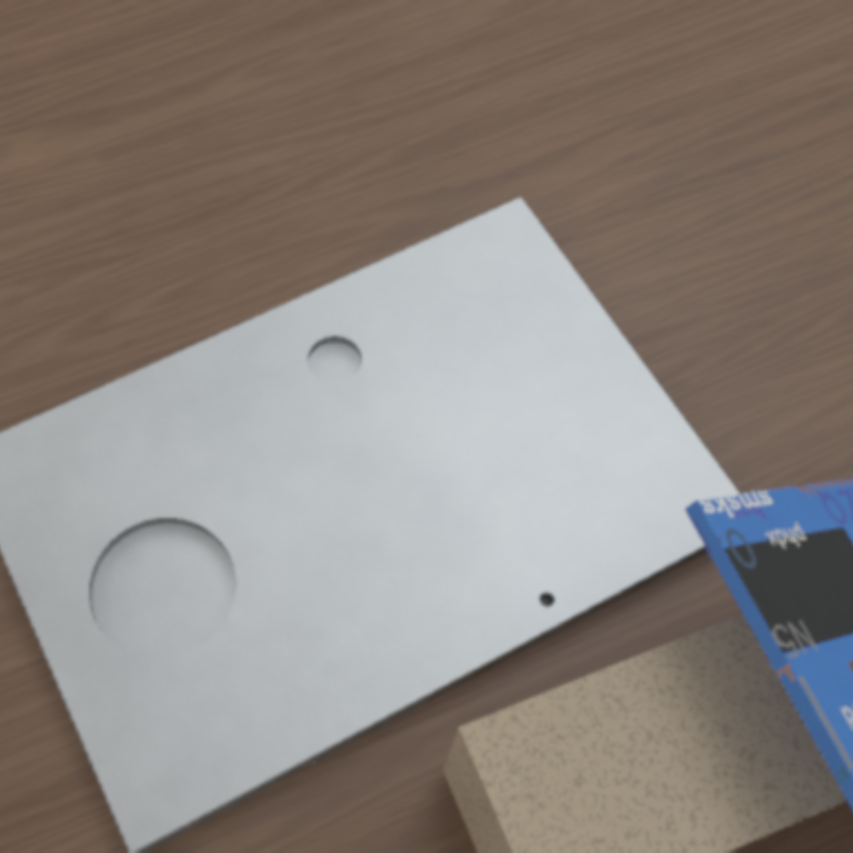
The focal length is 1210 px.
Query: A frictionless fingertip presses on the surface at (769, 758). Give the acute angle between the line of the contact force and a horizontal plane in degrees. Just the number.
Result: 90
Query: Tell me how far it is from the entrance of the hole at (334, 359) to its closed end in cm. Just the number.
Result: 0.4
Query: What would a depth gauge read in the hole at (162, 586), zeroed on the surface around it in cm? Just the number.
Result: 0.5
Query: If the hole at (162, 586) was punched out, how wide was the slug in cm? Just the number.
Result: 4.2
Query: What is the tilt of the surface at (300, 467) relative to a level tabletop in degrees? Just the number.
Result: 0
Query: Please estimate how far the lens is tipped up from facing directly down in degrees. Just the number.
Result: 26
